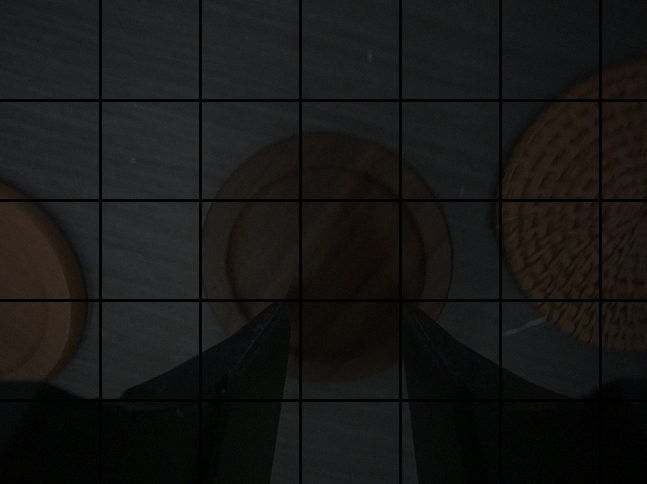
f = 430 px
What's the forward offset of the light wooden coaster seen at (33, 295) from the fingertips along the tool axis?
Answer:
0.9 cm
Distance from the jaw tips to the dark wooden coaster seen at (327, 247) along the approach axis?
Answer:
1.9 cm
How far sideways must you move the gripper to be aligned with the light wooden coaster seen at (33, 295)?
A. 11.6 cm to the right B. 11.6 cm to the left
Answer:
B. 11.6 cm to the left
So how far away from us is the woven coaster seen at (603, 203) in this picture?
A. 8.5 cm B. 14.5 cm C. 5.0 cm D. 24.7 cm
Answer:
B. 14.5 cm
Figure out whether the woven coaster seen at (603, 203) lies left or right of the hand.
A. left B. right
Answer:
B. right
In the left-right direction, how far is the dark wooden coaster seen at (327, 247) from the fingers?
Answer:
0.6 cm to the left
